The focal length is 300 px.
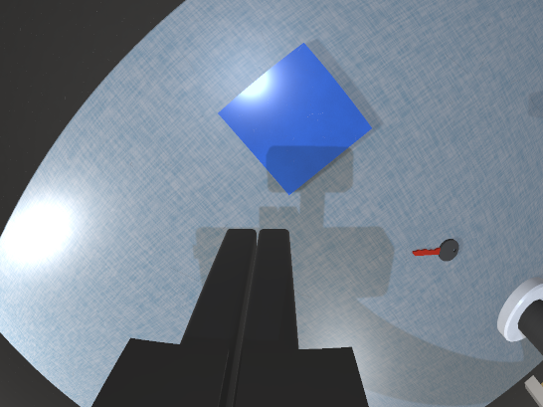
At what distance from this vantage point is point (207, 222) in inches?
9.51

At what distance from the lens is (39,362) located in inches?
12.19

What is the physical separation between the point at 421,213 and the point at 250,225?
148 millimetres

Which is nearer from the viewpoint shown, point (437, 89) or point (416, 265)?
point (437, 89)

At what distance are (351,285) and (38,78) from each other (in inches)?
57.67

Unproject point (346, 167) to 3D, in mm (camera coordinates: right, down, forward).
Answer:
(58, -28, 228)

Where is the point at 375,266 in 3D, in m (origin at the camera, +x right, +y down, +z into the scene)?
(0.093, 0.056, 0.253)

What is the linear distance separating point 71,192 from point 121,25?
1055mm

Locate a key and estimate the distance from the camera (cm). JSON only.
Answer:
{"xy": [443, 251], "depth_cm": 24.6}

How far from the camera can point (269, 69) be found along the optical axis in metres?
0.207

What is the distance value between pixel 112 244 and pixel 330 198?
0.649ft

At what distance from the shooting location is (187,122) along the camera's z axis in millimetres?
218

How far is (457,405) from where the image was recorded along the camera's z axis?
1.091 ft

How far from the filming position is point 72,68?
0.970 metres

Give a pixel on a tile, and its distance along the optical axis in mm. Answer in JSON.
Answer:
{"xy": [295, 118], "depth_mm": 212}

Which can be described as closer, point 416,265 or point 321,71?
point 321,71

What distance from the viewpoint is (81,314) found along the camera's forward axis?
0.903ft

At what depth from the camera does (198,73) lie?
207 mm
